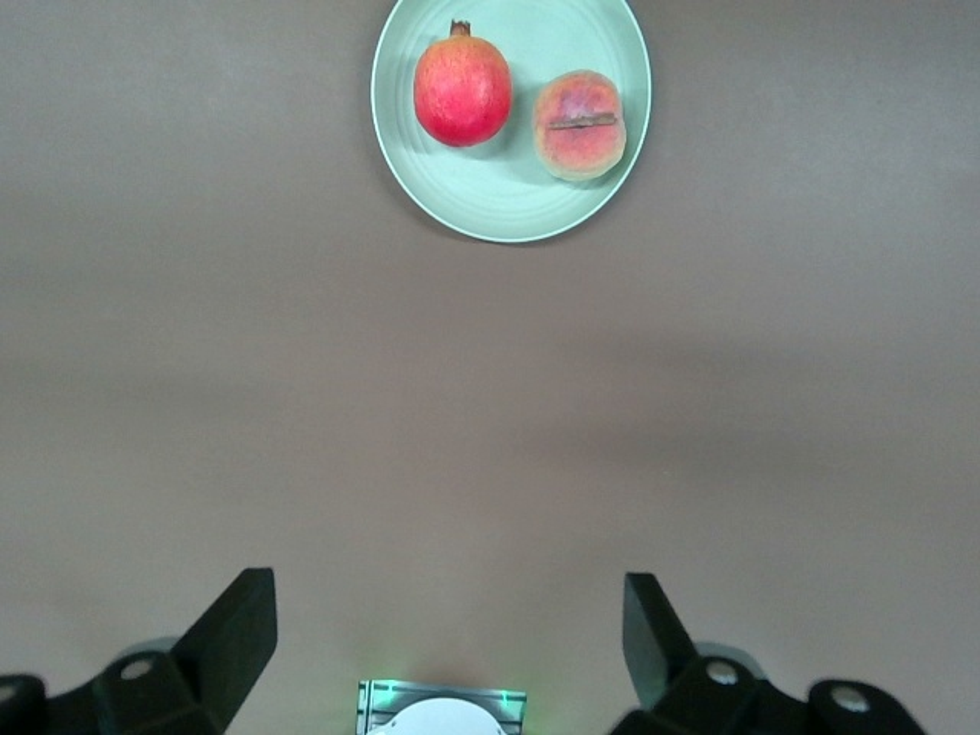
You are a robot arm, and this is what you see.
- Teleop here, how wide is the peach at pixel (579,129) so I can set the jaws?
- Just about 67 mm.
- How wide do my fingers need to spread to hold the pomegranate at pixel (464,92)?
- Something like 78 mm.
- Which is farther away in this picture, the plate at pixel (492,190) or the peach at pixel (579,129)?
- The plate, it's more distant.
